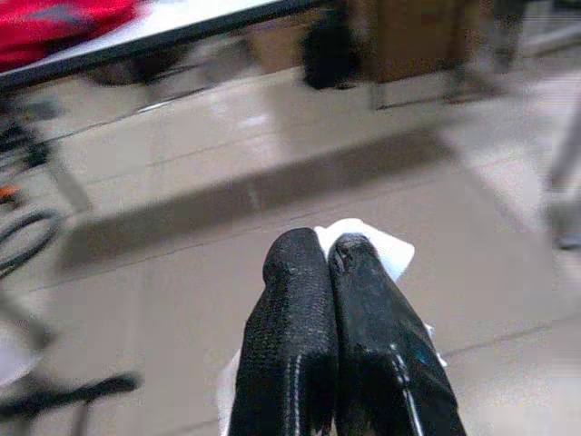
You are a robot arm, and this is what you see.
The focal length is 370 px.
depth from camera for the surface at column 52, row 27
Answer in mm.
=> Approximately 548 millimeters.
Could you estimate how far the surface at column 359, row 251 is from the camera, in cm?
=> The depth is 8.0 centimeters.
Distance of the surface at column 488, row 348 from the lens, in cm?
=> Somewhere near 81.9 centimeters.
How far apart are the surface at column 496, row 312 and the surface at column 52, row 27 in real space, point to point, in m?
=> ~1.016 meters
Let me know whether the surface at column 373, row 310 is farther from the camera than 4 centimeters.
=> yes
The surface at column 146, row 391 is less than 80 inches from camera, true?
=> yes
